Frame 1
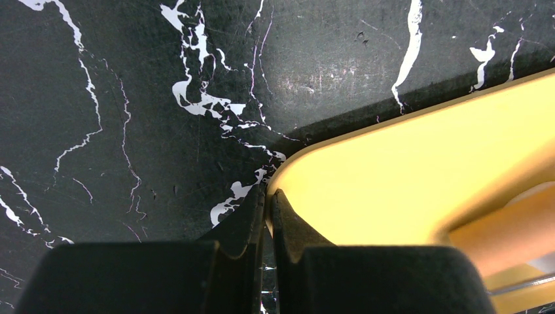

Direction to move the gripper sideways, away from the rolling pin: left.
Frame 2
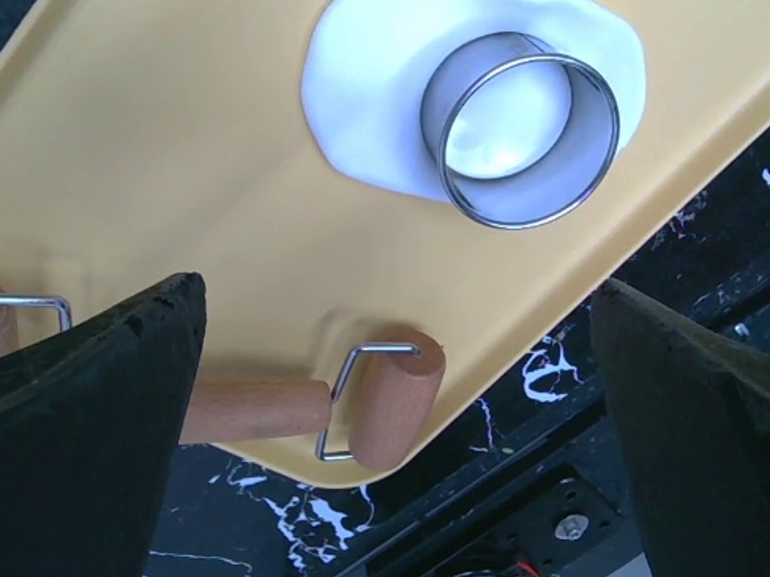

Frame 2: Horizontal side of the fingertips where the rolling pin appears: left
